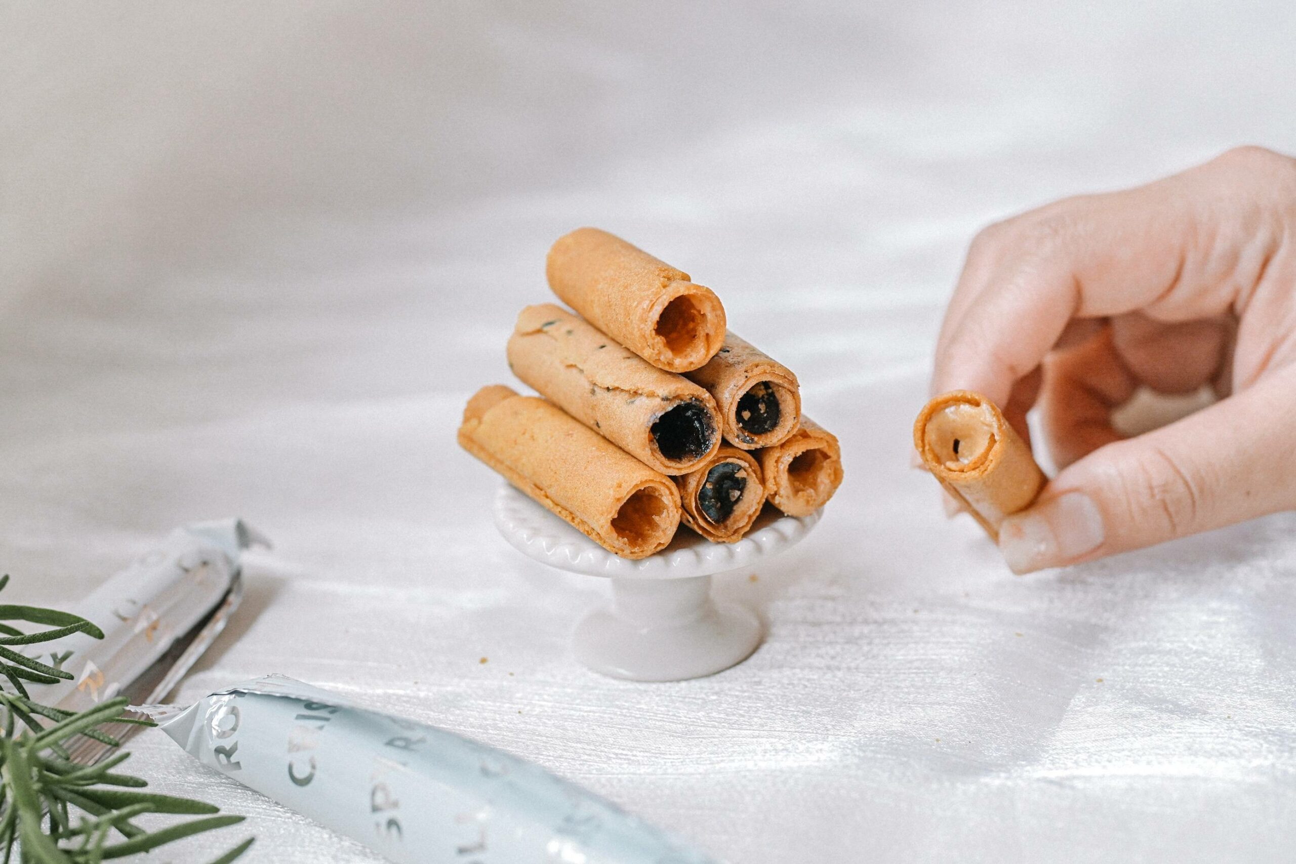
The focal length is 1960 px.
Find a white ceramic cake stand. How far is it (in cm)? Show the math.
Pixel: (653, 593)
Endpoints: (495, 524), (760, 619)
Span in pixels = √((760 - 495)² + (619 - 524)²) = 282 px
Real span ≈ 6.2 cm
Distance from the camera = focal length × real span / span in pixels = 1960 × 6.2 / 282 = 43.1 cm
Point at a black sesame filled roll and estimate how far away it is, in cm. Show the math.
Pixel: (614, 389)
Endpoints: (516, 327), (713, 451)
Span in pixels = √((713 - 516)² + (451 - 327)²) = 233 px
Real span ≈ 4.9 cm
Distance from the camera = focal length × real span / span in pixels = 1960 × 4.9 / 233 = 41.2 cm
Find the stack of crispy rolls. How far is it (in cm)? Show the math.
Pixel: (646, 407)
Endpoints: (514, 334), (822, 505)
Span in pixels = √((822 - 514)² + (505 - 334)²) = 352 px
Real span ≈ 7.4 cm
Distance from the camera = focal length × real span / span in pixels = 1960 × 7.4 / 352 = 41.2 cm
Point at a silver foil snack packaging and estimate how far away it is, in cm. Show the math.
Pixel: (152, 618)
Endpoints: (45, 703), (253, 530)
Span in pixels = √((253 - 45)² + (703 - 530)²) = 271 px
Real span ≈ 6.1 cm
Distance from the camera = focal length × real span / span in pixels = 1960 × 6.1 / 271 = 44.1 cm
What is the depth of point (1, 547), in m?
0.492
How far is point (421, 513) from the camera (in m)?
0.519
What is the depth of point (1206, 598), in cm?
44.5
